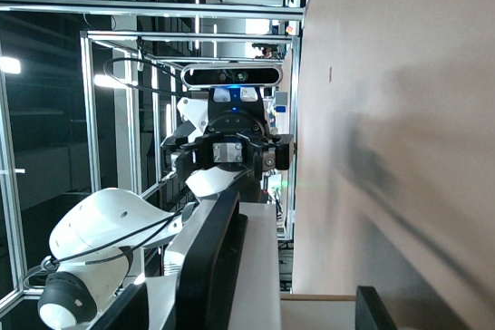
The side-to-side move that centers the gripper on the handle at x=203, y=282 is 2.3 centimeters to the left.
